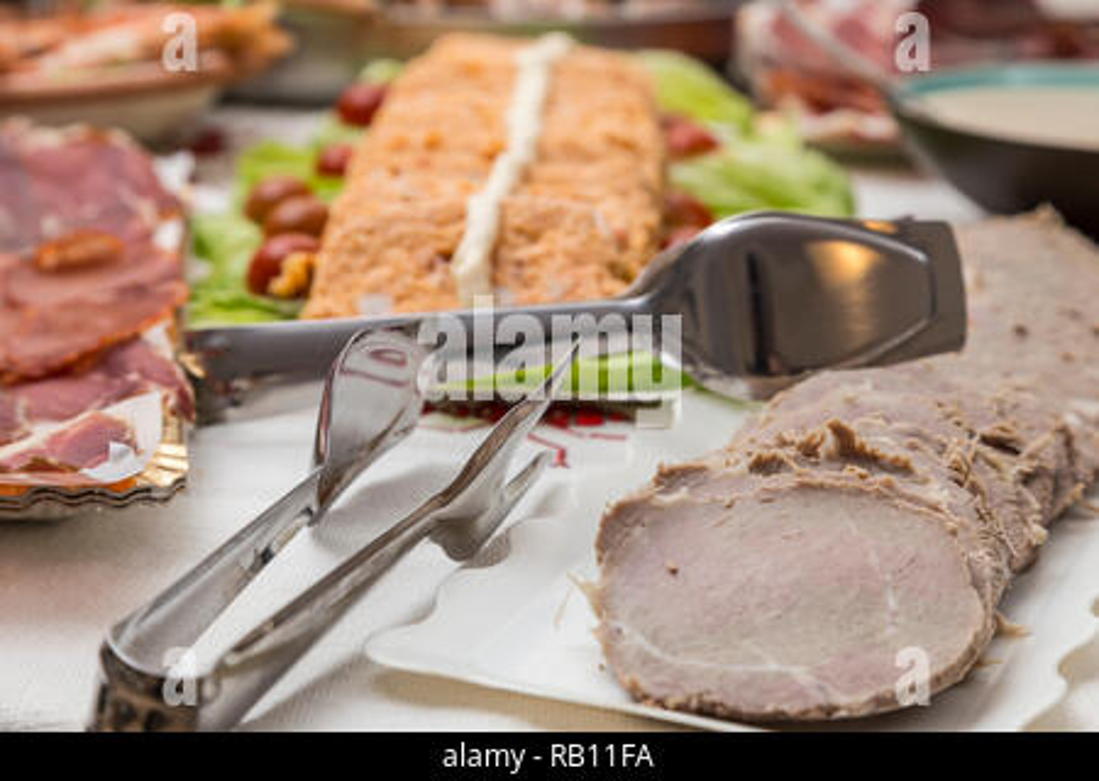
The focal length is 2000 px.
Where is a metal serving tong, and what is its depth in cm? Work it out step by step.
Location: (716, 301)
Endpoints: (196, 352), (958, 279)
Size in pixels = sqrt((958 - 196)**2 + (352 - 279)**2) = 765 px
Physical size ~ 21.8 cm
Distance = focal length * physical size / size in pixels = 2000 * 21.8 / 765 = 57.0 cm
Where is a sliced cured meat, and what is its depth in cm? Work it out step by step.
Location: (785, 604)
Endpoints: (599, 599), (985, 608)
Size in pixels = sqrt((985 - 599)**2 + (608 - 599)**2) = 386 px
Physical size ~ 8.9 cm
Distance = focal length * physical size / size in pixels = 2000 * 8.9 / 386 = 46.1 cm
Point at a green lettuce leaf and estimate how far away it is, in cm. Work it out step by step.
Location: (694, 91)
Endpoints: (638, 54), (750, 123)
Size in pixels = sqrt((750 - 638)**2 + (123 - 54)**2) = 132 px
Physical size ~ 6.3 cm
Distance = focal length * physical size / size in pixels = 2000 * 6.3 / 132 = 95.5 cm
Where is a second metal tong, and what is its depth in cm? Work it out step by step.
Location: (238, 562)
Endpoints: (91, 728), (575, 347)
Size in pixels = sqrt((575 - 91)**2 + (728 - 347)**2) = 616 px
Physical size ~ 14.4 cm
Distance = focal length * physical size / size in pixels = 2000 * 14.4 / 616 = 46.8 cm
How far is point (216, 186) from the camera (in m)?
0.873
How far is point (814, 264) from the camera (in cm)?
56.9
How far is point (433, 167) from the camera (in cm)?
70.4
